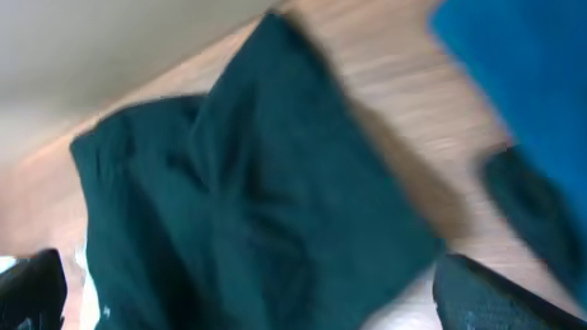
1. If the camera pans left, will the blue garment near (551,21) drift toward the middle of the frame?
No
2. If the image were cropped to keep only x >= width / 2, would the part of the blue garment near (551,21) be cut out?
No
